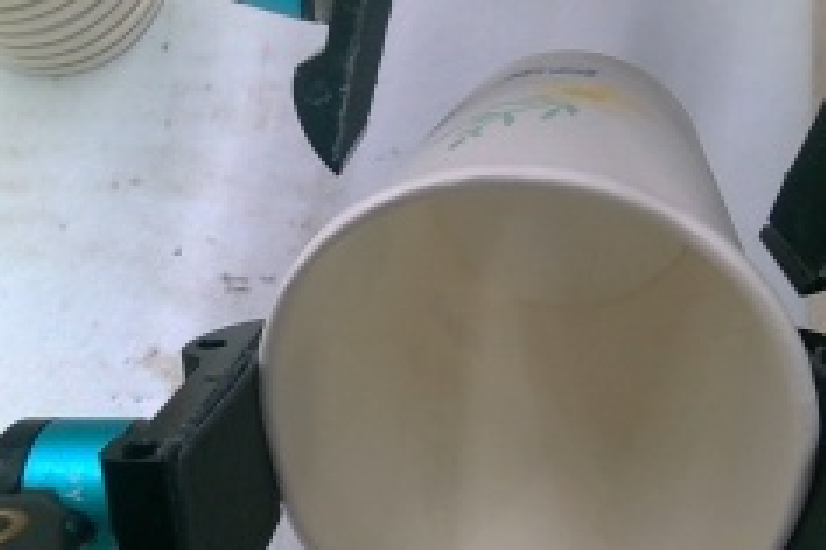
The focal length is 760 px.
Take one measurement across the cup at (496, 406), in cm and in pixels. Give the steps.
Physical size ≈ 6.1 cm
Endpoints: (289, 510), (759, 275)
Apparent size = √((759 − 289)² + (510 − 275)²) = 525 px
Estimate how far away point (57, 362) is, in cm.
22.2
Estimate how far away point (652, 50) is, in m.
0.228
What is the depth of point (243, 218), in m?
0.226
